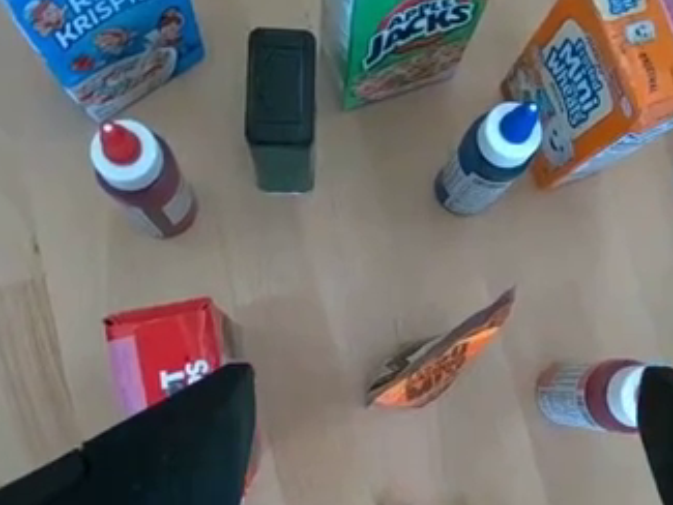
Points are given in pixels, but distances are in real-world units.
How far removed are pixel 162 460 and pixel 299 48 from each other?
273mm

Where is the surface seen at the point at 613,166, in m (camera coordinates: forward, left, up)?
(0.408, -0.173, 0.053)

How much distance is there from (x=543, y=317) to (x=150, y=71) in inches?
10.26

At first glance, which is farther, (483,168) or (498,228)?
(498,228)

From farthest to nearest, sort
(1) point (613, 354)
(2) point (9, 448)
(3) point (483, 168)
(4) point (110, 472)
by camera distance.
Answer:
1. (1) point (613, 354)
2. (2) point (9, 448)
3. (3) point (483, 168)
4. (4) point (110, 472)

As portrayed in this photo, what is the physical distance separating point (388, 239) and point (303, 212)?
5.1cm

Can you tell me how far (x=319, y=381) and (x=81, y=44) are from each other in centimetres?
20.5

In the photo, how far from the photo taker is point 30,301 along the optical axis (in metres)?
0.372

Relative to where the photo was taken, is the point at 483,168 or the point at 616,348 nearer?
the point at 483,168

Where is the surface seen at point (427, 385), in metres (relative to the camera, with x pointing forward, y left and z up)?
(0.327, -0.045, -0.066)

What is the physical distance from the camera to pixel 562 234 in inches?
15.62

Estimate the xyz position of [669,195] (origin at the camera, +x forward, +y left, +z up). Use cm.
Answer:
(40.5, -20.8, 3.6)

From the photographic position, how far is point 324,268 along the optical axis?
0.385 meters

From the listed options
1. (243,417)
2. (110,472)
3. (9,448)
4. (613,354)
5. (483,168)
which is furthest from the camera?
(613,354)

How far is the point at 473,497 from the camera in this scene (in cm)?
36.4

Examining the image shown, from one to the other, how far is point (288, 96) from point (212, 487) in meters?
0.250

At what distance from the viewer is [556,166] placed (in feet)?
1.224

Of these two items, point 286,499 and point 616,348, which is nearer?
point 286,499

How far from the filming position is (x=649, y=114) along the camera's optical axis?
0.946 ft

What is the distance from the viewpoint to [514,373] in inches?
14.92

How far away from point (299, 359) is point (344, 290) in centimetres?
4.6

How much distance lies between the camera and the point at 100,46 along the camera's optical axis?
33.4cm

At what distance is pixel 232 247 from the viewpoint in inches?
15.13
